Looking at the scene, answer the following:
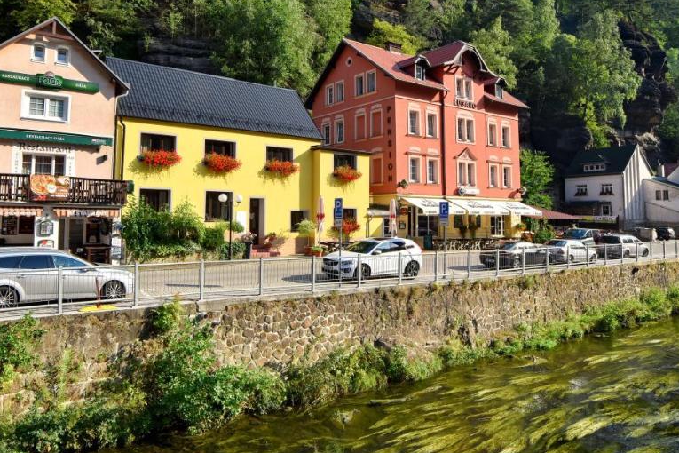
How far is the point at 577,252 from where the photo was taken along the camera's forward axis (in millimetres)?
24556

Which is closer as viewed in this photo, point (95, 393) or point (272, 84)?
point (95, 393)

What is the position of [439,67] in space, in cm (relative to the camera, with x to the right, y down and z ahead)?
(750, -1231, 4019)

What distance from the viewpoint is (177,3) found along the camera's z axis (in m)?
42.6

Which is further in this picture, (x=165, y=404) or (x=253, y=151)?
(x=253, y=151)

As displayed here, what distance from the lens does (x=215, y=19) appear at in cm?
4167

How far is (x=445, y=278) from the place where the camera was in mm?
18322

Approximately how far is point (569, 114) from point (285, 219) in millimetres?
50122

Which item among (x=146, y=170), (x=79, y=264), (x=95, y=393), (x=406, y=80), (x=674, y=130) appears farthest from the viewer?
(x=674, y=130)

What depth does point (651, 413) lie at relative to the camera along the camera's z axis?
44.1ft

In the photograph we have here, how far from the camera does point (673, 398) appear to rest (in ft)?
47.8

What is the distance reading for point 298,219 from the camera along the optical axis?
30.7 m

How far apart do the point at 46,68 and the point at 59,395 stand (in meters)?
18.1

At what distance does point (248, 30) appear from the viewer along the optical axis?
4079cm

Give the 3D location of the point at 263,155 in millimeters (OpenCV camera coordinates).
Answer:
(-4396, -4044, 29052)

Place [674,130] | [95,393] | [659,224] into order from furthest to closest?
[674,130]
[659,224]
[95,393]

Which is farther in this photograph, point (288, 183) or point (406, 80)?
point (406, 80)

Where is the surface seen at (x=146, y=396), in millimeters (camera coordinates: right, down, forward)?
(-4032, 3483, 10900)

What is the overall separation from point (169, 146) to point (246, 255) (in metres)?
6.92

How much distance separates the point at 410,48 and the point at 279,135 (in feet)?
99.2

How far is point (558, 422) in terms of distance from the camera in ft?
41.1

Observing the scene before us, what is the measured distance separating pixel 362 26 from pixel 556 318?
4393 cm

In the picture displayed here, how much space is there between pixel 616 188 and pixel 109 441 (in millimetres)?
61274
